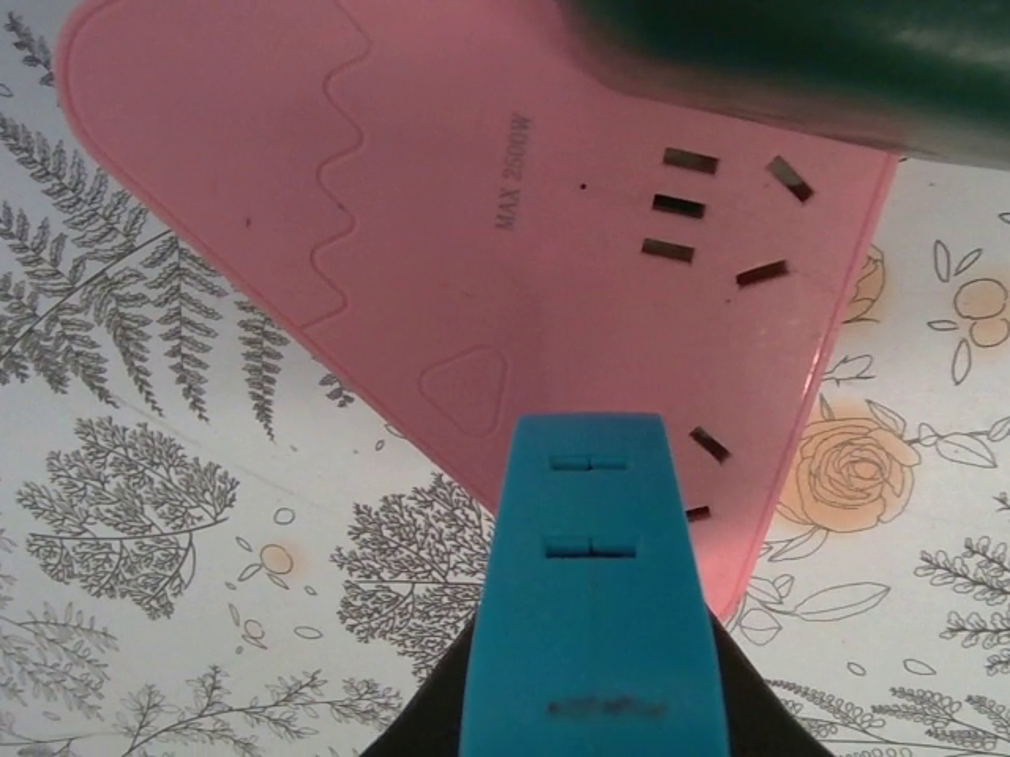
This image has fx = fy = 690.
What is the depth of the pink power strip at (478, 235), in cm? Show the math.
True size: about 11.8 cm
Endpoints: (60, 42), (815, 390)
Apparent size = sqrt((815 - 60)^2 + (390 - 42)^2) = 831 px
Depth = focal length * true size / apparent size = 690 * 11.8 / 831 = 9.8 cm
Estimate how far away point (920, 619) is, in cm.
14.6
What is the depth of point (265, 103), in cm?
9.1
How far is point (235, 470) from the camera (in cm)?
16.9
